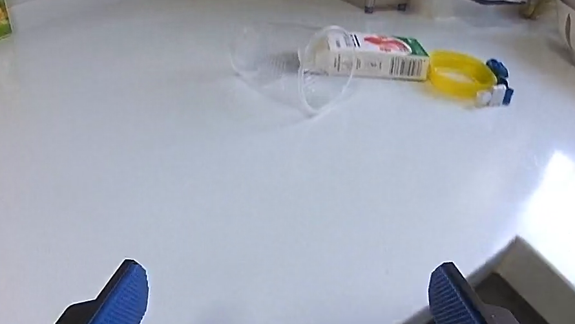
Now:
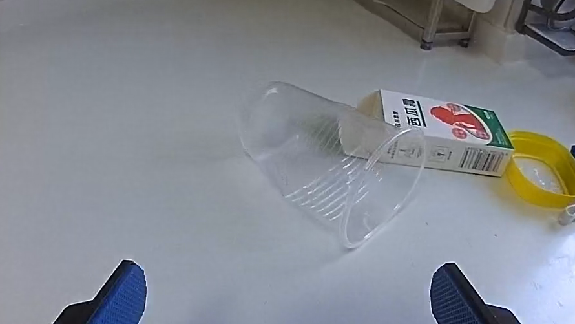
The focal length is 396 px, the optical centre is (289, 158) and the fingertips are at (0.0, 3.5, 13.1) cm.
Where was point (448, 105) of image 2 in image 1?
[378, 35]
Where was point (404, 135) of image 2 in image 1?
[344, 52]
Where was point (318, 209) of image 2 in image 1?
[287, 97]
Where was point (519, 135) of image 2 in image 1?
[440, 54]
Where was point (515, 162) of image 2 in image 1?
[435, 70]
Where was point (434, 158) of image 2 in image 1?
[369, 68]
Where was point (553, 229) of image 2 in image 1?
[469, 110]
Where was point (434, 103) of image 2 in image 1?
[367, 35]
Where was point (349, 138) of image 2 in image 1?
[305, 57]
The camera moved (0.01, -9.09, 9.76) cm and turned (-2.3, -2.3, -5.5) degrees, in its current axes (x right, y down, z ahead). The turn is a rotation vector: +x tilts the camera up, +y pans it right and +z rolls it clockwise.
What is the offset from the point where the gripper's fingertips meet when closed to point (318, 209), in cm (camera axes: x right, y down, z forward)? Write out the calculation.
Same point in image 1: (287, 97)
Lens distortion: small
Corrected for the turn = (287, 97) rotated by (2.3, 2.3, 5.5) degrees = (310, 81)
Shift in y = 81 - 209 = -128 px
Pixels from centre = 81 - 158 = -77 px
Depth = (focal length · move down - pixels from centre · move ahead) / shift = (396 · (-9.09) - (-77) · 9.76) / (-128) = (-3599.64 - (-751.52)) / (-128) = -2848.12 / (-128) = 22.3 cm
Right of the camera = (x - centre x) · depth / focal length = (318 - 289) · 22.3 / 396 = 1.6 cm
Down from the camera = (y - centre y) · depth / focal length = (209 - 158) · 22.3 / 396 = 2.9 cm
From the fingertips = (right, down, depth) - fingertips = (1.6, 2.9, 22.3) - (0.0, 3.5, 13.1) = (1.6, -0.6, 9.2) cm
Would the fingertips close on that exact spot? no
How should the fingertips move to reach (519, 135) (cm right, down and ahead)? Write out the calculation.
Same point in image 1: (440, 54)
Lens distortion: too large to triangulate
Estimated depth ≈ 28.1 cm
Right of the camera ≈ 18.6 cm
Down from the camera ≈ -1.8 cm
From the fingertips = (right, down, depth) - fingertips = (18.6, -1.8, 28.1) - (0.0, 3.5, 13.1) = (18.6, -5.3, 15.0) cm
Would the fingertips close on that exact spot? no
